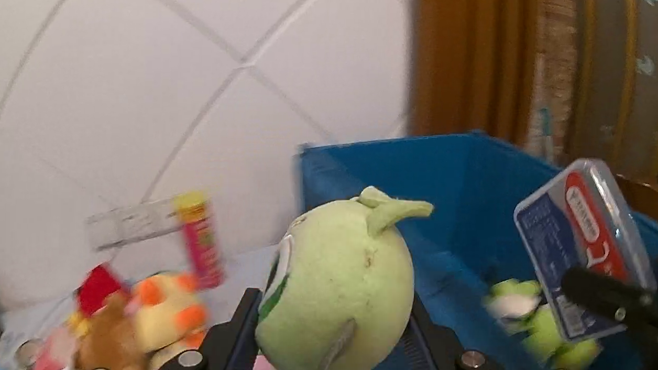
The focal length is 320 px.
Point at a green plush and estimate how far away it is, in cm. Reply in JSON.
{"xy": [335, 290], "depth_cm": 8.5}
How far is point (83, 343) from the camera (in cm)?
39.3
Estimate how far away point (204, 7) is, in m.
0.516
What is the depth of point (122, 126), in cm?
54.5
